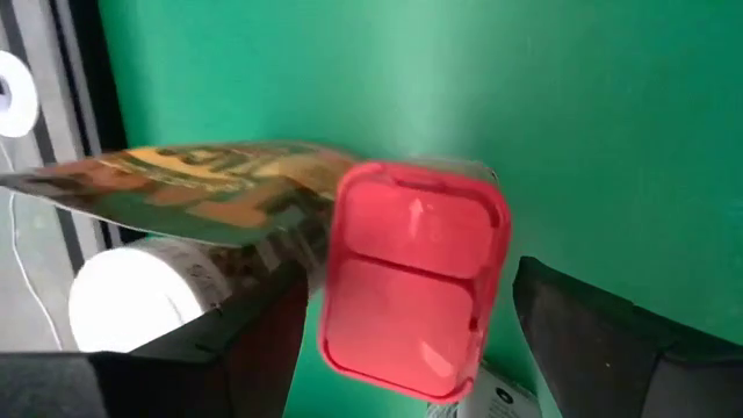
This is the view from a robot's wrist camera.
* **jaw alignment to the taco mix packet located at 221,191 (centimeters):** left: 5 / up: 3
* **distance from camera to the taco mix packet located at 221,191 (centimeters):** 9
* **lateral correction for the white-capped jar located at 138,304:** left
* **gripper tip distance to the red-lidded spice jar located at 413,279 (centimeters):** 1
